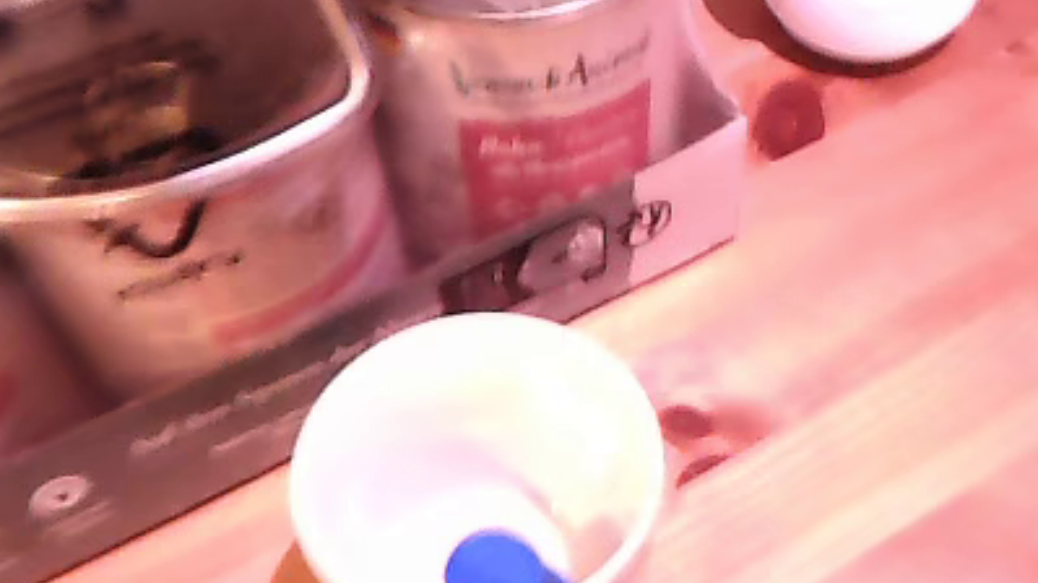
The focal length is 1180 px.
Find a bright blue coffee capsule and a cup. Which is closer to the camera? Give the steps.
Bright blue coffee capsule: pixel (495, 573), depth ≈ 27.8 cm
Cup: pixel (485, 422), depth ≈ 30.8 cm
Comparison: 27.8 < 30.8
Closer: bright blue coffee capsule
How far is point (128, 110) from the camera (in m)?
0.267
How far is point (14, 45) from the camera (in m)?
0.281
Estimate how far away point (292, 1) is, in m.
0.285
